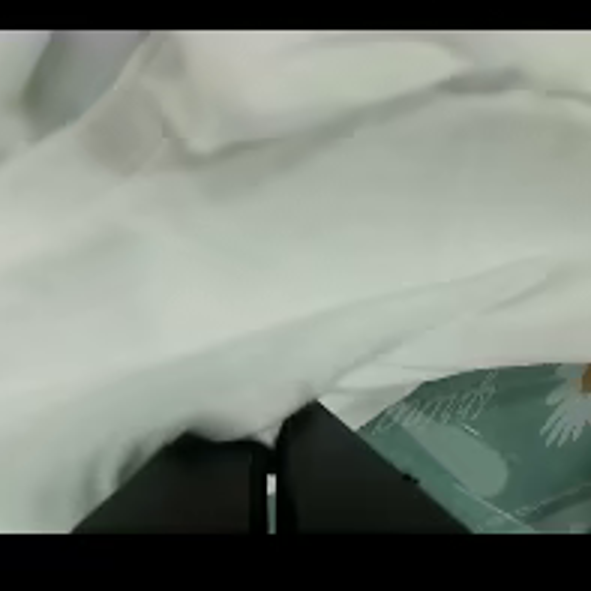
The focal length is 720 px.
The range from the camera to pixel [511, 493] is 19 inches.
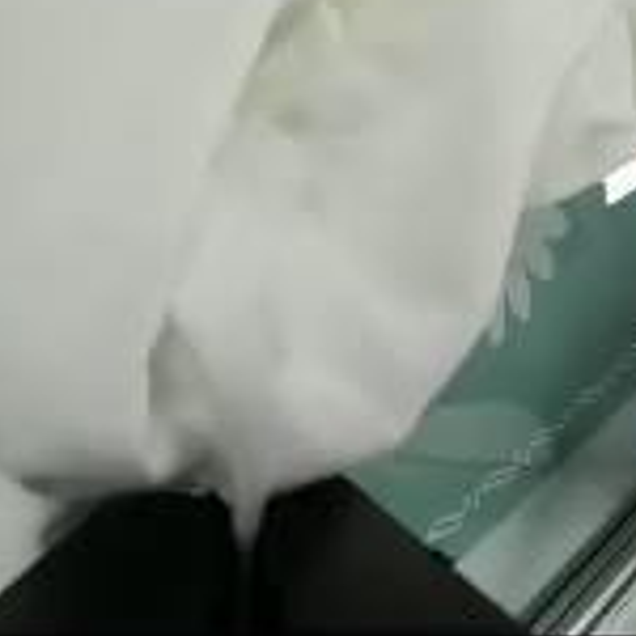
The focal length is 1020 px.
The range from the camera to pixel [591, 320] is 17 inches.
